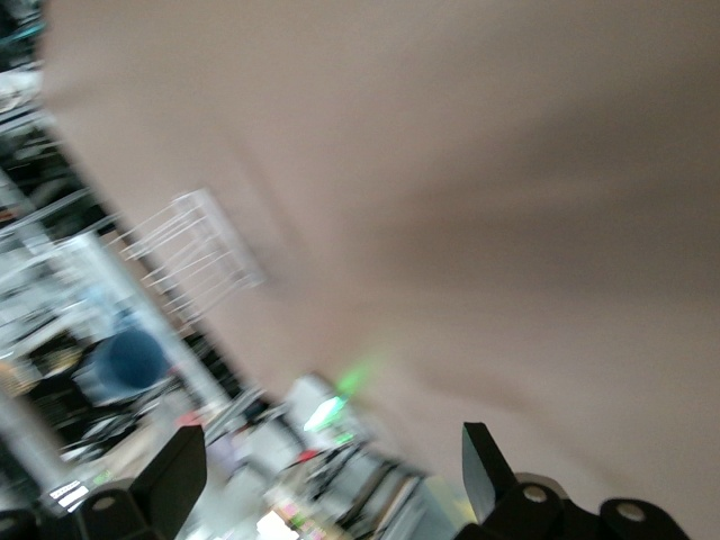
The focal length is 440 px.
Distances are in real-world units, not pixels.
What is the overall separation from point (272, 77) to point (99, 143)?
0.88 metres

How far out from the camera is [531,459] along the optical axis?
2.130 feet

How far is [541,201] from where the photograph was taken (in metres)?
0.37

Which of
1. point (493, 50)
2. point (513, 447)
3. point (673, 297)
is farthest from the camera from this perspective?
point (513, 447)

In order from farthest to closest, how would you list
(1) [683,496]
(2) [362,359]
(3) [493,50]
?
(2) [362,359], (1) [683,496], (3) [493,50]

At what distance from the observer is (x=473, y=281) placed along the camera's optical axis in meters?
0.49

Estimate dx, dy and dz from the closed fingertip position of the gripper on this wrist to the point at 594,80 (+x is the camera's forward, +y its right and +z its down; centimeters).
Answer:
(12.6, 16.6, -18.8)

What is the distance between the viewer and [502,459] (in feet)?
0.40

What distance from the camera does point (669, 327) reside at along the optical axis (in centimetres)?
36.4

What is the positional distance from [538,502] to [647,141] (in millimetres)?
282

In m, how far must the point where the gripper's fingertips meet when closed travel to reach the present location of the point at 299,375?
1.09

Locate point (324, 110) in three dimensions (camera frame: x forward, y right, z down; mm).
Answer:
(487, -43, -180)

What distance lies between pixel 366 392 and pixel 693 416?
63.1 centimetres

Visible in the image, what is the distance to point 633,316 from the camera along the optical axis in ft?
1.25

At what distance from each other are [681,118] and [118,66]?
0.86 meters

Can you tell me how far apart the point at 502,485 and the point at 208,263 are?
1.00 meters

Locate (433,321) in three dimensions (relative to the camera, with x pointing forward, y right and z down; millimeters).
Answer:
(598, 97, 68)

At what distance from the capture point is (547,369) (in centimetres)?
50.3

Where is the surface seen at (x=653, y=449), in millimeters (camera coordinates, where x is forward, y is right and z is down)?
(467, 314, 193)

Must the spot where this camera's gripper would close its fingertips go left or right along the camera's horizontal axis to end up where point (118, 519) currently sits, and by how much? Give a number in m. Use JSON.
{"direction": "left", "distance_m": 0.044}

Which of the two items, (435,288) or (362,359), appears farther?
(362,359)

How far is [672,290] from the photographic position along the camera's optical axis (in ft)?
1.12

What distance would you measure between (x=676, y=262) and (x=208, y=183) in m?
0.75

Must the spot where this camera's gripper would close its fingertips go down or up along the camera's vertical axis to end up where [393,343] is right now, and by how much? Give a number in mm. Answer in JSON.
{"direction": "down", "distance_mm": 59}

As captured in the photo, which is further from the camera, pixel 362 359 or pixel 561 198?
pixel 362 359

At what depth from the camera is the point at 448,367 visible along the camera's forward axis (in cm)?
64.9

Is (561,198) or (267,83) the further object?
(267,83)
